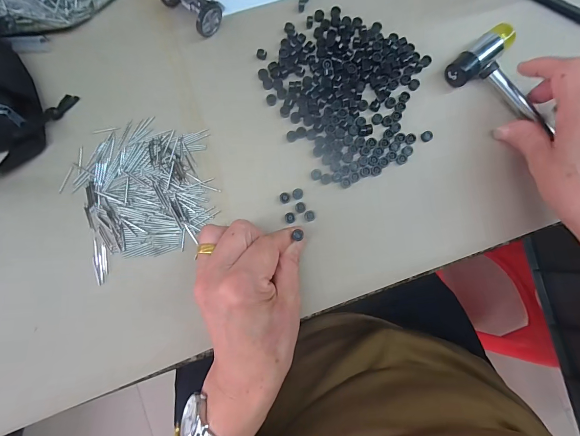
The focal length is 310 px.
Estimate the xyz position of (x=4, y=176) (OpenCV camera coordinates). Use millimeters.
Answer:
(-239, -35, 258)

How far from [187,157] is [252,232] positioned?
98mm

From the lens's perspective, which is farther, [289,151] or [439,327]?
[439,327]

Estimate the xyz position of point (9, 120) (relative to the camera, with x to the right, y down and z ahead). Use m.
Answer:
(-0.214, -0.074, 0.235)

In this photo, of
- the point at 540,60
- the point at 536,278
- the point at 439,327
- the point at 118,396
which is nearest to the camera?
the point at 540,60

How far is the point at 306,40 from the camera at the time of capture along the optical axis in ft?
0.911

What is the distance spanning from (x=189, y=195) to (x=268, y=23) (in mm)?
171

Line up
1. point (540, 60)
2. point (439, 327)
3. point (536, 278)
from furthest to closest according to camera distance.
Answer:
point (536, 278) → point (439, 327) → point (540, 60)

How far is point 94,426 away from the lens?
1.360 m

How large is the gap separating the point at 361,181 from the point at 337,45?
0.409 feet

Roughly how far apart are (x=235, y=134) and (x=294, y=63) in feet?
0.270

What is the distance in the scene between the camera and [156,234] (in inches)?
10.04

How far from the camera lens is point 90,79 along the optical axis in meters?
0.272

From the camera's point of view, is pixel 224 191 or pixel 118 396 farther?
pixel 118 396

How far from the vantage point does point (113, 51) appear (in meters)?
0.277

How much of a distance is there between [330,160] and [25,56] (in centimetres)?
27.6

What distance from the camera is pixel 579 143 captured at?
0.698ft

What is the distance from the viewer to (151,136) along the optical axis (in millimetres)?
265

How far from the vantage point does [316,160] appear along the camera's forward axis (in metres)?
0.269

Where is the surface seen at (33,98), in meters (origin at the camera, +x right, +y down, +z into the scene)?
(-0.208, -0.097, 0.249)

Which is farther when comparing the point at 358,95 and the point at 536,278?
the point at 536,278

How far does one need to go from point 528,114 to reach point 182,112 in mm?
304

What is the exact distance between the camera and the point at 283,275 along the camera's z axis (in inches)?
8.86
